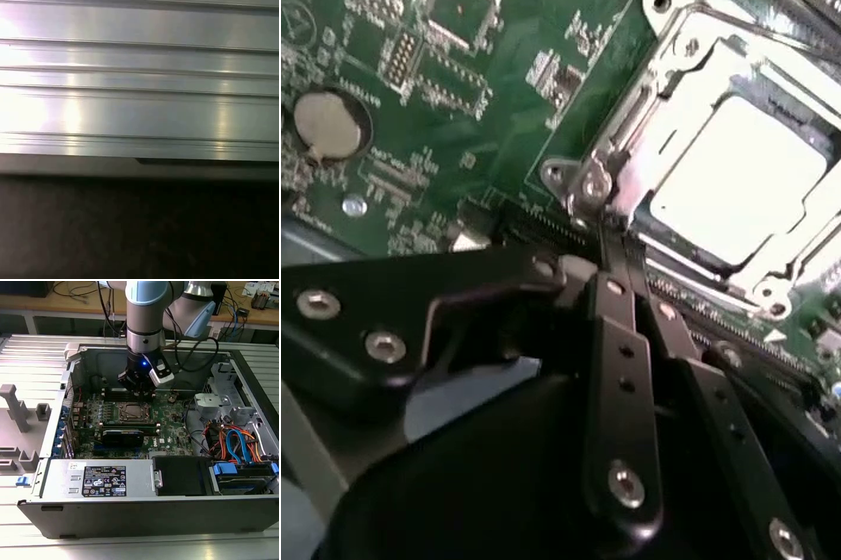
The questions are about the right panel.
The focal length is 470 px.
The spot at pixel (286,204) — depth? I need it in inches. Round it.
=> Around 6 in.
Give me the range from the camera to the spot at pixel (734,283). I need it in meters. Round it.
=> Around 0.16 m.
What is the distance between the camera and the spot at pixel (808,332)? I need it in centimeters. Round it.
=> Around 17 cm.
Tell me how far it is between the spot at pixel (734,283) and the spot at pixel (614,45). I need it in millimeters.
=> Around 84 mm.
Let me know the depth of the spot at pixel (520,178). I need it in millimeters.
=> Around 152 mm.
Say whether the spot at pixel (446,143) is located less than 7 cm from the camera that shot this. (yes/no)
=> No.
